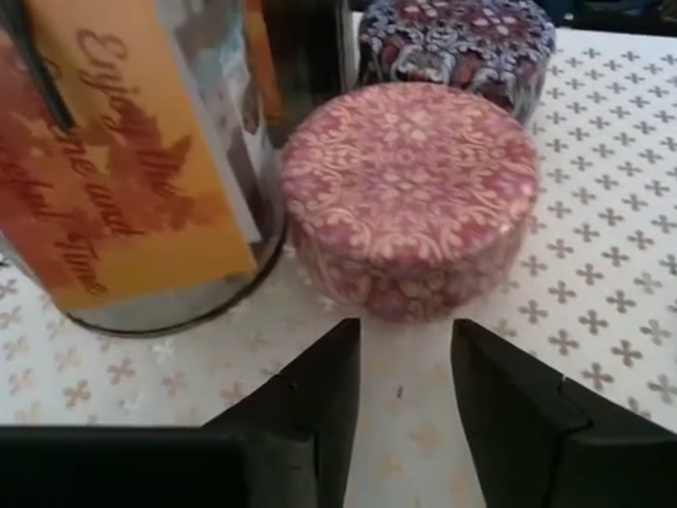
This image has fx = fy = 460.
(1) Is the spot at (28, 357) nearer than 8 cm to the camera or not? (Y/N)
Solution: N
(2) The spot at (33, 376) is less than 7.3 cm from camera, true? (Y/N)
Solution: N
(3) The spot at (28, 357) to the spot at (323, 209), how far in centimetres? Roughly is fine.
Solution: 10 cm
